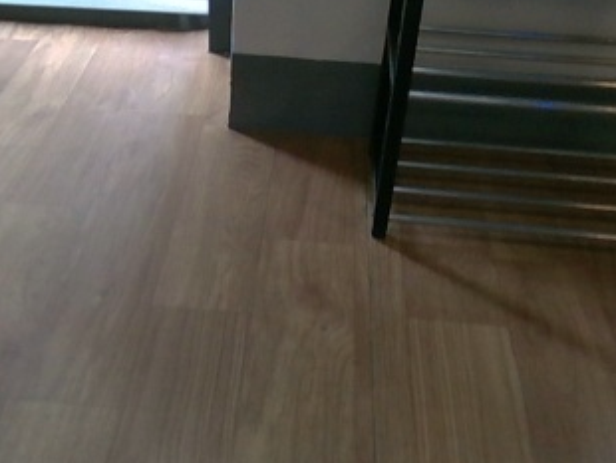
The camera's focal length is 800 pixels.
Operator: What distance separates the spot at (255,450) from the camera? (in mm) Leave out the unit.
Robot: 734
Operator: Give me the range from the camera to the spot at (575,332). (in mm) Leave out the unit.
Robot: 873
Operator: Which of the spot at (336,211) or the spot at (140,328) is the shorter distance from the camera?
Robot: spot at (140,328)
